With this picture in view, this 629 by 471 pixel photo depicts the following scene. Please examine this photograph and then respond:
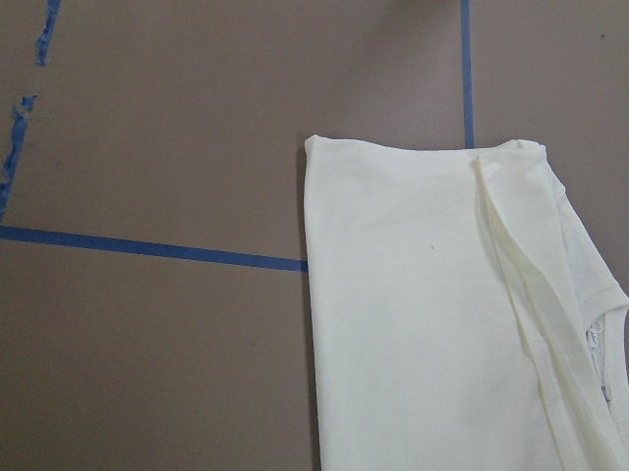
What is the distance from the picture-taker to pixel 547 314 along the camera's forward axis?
415mm

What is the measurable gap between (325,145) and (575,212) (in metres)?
0.271

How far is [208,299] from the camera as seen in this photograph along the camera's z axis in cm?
35.8

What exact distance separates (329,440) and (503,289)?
205mm

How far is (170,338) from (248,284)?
0.234 ft

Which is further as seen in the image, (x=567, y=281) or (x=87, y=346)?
(x=567, y=281)

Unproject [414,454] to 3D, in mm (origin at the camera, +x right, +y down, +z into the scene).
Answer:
(79, 172, 362)

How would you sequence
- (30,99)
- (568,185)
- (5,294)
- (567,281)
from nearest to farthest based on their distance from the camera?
(5,294)
(30,99)
(567,281)
(568,185)

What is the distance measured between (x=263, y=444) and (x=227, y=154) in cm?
23.5

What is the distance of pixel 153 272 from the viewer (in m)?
0.354

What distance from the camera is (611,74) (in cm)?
53.0

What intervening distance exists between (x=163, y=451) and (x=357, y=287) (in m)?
0.191

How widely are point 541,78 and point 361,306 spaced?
0.337 metres

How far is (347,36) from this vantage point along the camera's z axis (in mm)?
453

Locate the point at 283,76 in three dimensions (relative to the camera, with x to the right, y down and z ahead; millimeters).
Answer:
(-29, -151, 425)

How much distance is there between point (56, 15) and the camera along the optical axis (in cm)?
38.7

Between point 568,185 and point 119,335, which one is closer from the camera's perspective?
point 119,335

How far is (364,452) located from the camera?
35.3cm

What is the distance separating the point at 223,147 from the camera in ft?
1.289

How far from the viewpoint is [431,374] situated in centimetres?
38.2

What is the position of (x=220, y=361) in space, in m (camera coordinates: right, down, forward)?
(-0.072, 0.094, 0.349)

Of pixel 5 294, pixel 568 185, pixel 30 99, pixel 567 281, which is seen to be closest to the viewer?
pixel 5 294

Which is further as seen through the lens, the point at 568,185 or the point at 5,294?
the point at 568,185
